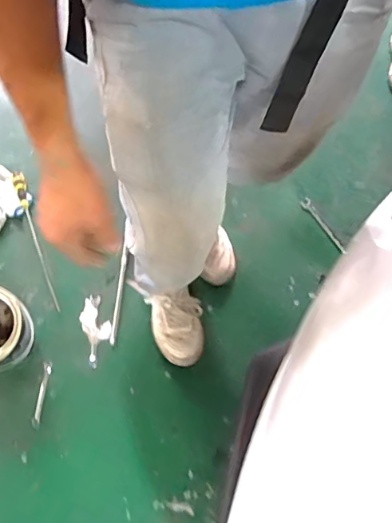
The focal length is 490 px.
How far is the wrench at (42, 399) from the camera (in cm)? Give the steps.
Edges: (49, 362), (34, 427)
Physical size across the line of sight ≈ 15.0 cm
Size in pixels = √((49 - 34)² + (427 - 362)²) = 67 px
Distance from the camera = focal length × physical size / size in pixels = 490 × 15.0 / 67 = 109.7 cm
